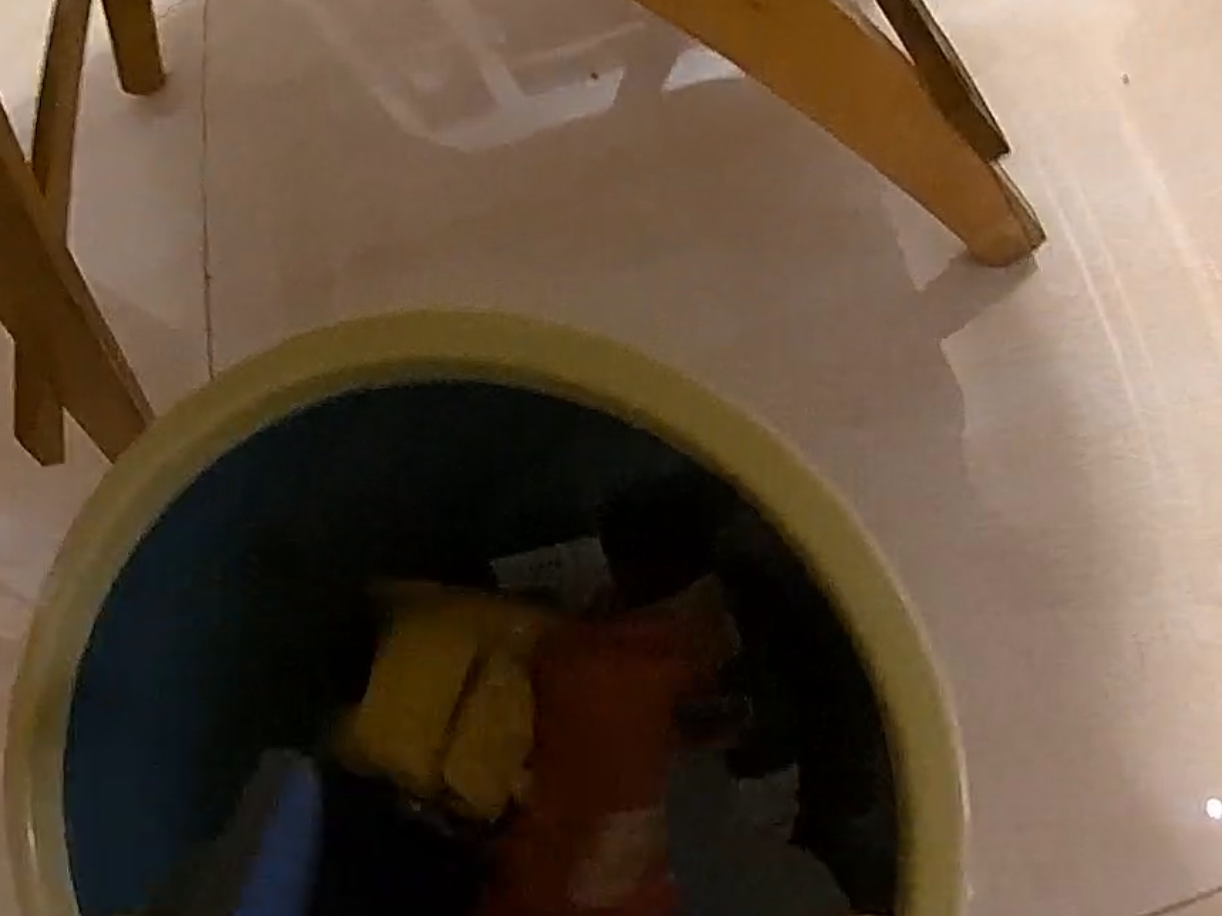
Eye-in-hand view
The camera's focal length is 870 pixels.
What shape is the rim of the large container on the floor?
Round, like a circle

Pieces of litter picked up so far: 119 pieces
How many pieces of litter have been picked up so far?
119 pieces

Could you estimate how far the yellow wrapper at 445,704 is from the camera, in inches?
11.5 in

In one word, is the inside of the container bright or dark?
Dark

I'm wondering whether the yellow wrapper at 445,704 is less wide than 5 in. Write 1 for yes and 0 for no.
1

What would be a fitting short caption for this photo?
Looking down into a bin of litter

